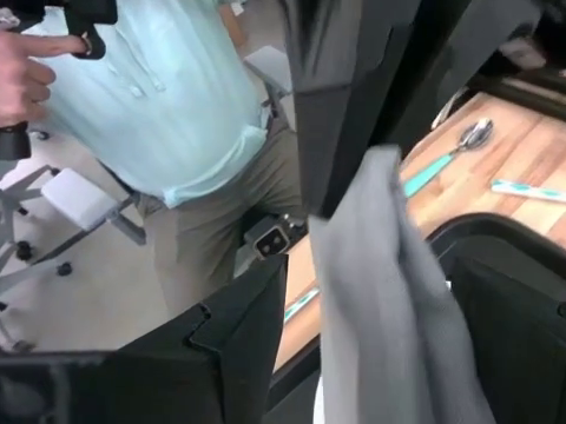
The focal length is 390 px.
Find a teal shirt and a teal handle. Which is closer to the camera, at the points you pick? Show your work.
Teal shirt: at (157, 105), depth ~ 72.7 cm
Teal handle: at (416, 183), depth ~ 54.8 cm
Comparison: 54.8 < 72.7
Closer to the camera: teal handle
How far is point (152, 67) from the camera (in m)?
0.69
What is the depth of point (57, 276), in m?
1.73
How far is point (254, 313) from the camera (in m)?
0.07
